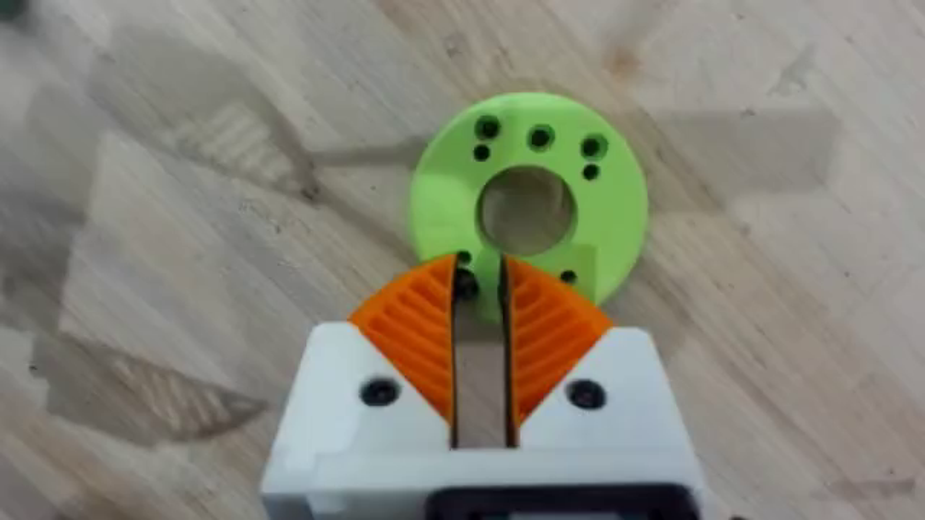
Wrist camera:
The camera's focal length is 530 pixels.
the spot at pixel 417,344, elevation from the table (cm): 10
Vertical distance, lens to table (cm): 22
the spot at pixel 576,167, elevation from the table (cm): 5
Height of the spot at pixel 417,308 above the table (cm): 9
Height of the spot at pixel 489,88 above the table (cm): 0
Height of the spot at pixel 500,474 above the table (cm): 13
